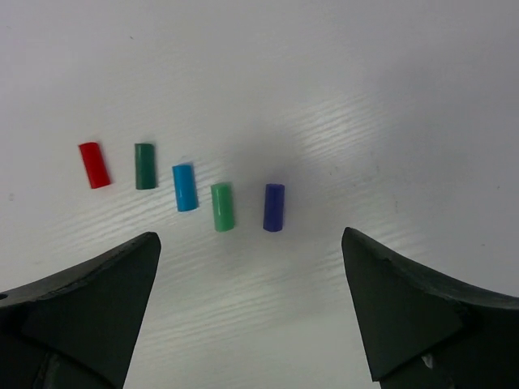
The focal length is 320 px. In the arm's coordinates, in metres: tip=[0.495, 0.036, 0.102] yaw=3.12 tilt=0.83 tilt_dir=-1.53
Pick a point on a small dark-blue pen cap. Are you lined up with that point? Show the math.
Small dark-blue pen cap: at (274, 190)
Spot straight below the gripper: (261, 220)
Error right in the picture ≈ 0.010 m
Error up in the picture ≈ 0.020 m
Picture right, in the arm's axes = (cos(yaw), sin(yaw)) = (cos(3.12), sin(3.12)) = (-1.000, 0.022)
Picture up, in the arm's axes = (-sin(yaw), cos(yaw)) = (-0.022, -1.000)
Move = error right × picture right + error up × picture up = 0.010 × (-1.000, 0.022) + 0.020 × (-0.022, -1.000) = (-0.010, -0.020) m
Goal = tip + move = (0.495, 0.036) + (-0.010, -0.020) = (0.485, 0.016) m
Distance to move = √((-0.010)² + (-0.020)²) = 0.022 m
Lined up (within 0.02 m)? 0.022 ≥ 0.02, so no
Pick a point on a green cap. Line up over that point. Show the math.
Green cap: at (220, 190)
Spot straight below the gripper: (261, 220)
Error right in the picture ≈ -0.025 m
Error up in the picture ≈ 0.020 m
Picture right, in the arm's axes = (cos(yaw), sin(yaw)) = (cos(3.12), sin(3.12)) = (-1.000, 0.022)
Picture up, in the arm's axes = (-sin(yaw), cos(yaw)) = (-0.022, -1.000)
Move = error right × picture right + error up × picture up = -0.025 × (-1.000, 0.022) + 0.020 × (-0.022, -1.000) = (0.025, -0.021) m
Goal = tip + move = (0.495, 0.036) + (0.025, -0.021) = (0.520, 0.015) m
Distance to move = √(0.025² + (-0.021)²) = 0.033 m
Lined up already (within 0.02 m)? 0.033 ≥ 0.02, so no
